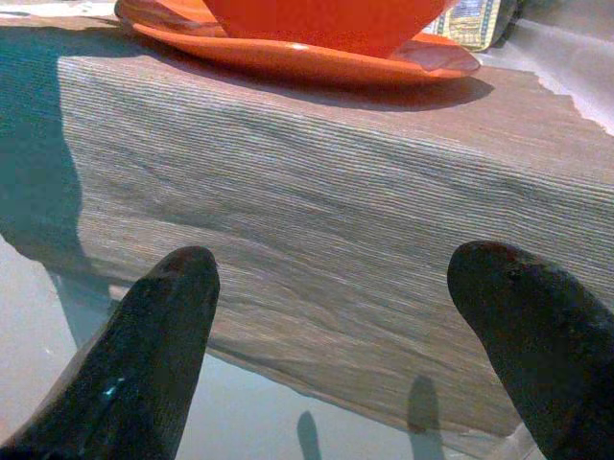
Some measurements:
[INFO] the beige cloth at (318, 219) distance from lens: 6.6 in
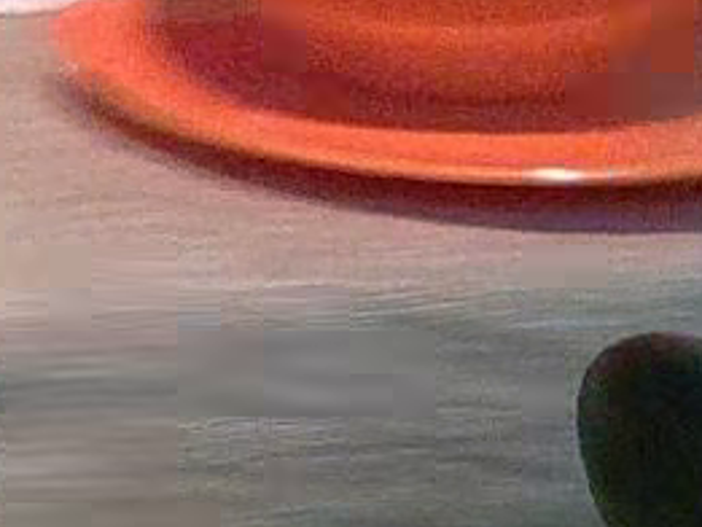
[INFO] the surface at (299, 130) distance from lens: 10.4 in
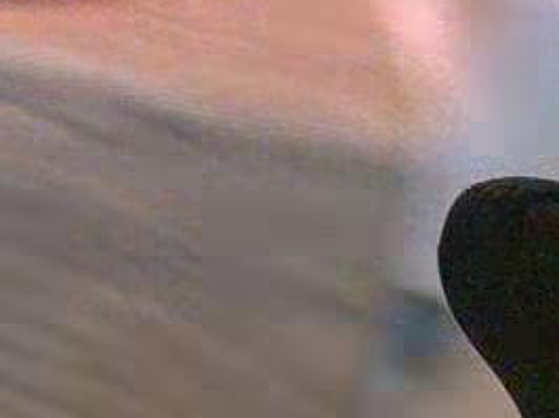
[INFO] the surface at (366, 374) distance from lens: 8.4 in
